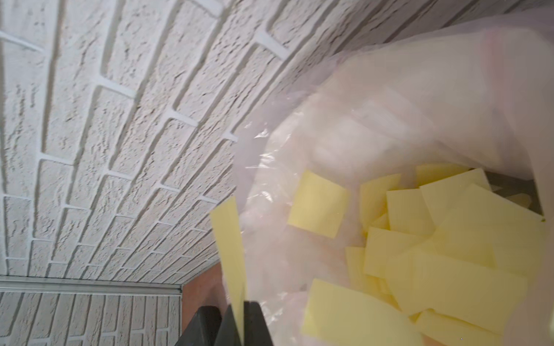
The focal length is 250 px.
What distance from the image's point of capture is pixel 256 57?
0.963ft

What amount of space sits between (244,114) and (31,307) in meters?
0.876

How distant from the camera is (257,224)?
21.9 cm

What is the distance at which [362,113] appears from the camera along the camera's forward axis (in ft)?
0.706

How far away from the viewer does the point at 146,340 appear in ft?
2.628

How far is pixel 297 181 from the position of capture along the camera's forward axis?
0.233m

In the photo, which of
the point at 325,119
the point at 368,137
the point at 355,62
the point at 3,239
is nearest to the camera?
the point at 355,62

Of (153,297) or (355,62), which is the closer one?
(355,62)

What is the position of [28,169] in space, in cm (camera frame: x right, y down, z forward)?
(-39.4, -0.5, 34.4)

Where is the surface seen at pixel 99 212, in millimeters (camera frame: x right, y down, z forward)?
(-373, 78, 472)

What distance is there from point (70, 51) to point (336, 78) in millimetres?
273

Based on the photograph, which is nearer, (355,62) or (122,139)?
(355,62)

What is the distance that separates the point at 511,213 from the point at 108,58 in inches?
16.07

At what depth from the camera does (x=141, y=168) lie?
0.396m

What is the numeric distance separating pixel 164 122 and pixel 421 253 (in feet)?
1.125

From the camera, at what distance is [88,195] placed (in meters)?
0.422

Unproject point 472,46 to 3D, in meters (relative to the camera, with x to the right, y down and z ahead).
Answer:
(0.105, -0.064, 0.151)

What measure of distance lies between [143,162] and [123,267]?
0.525 metres

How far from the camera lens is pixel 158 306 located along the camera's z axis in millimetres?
878

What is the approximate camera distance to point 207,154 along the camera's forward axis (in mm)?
404

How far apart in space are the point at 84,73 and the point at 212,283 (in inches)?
28.46

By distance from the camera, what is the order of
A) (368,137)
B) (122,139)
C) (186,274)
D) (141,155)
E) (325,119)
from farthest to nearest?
(186,274), (141,155), (122,139), (368,137), (325,119)

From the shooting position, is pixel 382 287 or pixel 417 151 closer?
pixel 417 151
